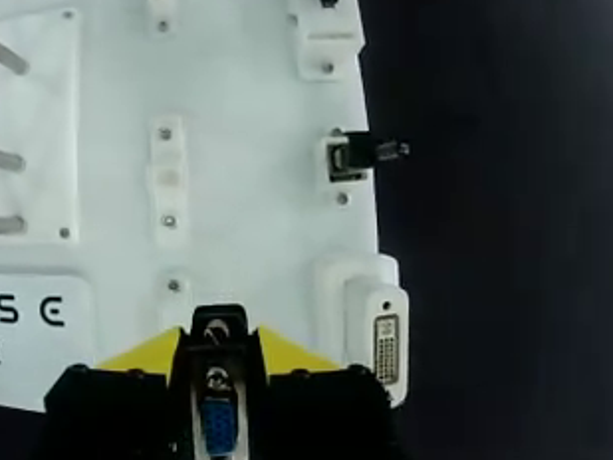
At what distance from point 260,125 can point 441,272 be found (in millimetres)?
119

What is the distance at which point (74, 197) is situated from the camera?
17.1 cm

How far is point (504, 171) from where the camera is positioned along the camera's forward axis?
219 millimetres

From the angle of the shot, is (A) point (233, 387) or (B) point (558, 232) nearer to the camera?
(A) point (233, 387)

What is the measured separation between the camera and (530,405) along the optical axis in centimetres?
23.0

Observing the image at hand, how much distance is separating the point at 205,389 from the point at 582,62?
29.8 centimetres

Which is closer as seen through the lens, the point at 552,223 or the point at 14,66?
the point at 14,66

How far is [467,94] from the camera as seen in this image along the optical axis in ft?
0.70

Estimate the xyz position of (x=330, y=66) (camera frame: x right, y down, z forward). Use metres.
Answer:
(0.013, -0.077, 0.189)

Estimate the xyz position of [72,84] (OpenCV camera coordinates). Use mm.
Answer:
(-110, -68, 168)

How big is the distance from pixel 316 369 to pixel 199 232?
0.11 meters

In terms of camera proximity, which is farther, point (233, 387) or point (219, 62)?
point (219, 62)

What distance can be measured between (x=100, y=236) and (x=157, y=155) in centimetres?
4.7

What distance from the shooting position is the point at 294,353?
0.10 metres

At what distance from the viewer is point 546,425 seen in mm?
234

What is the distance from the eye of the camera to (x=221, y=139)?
18.5cm

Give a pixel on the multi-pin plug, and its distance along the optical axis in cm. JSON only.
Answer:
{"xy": [217, 429], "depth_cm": 10.1}

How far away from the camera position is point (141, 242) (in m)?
0.18
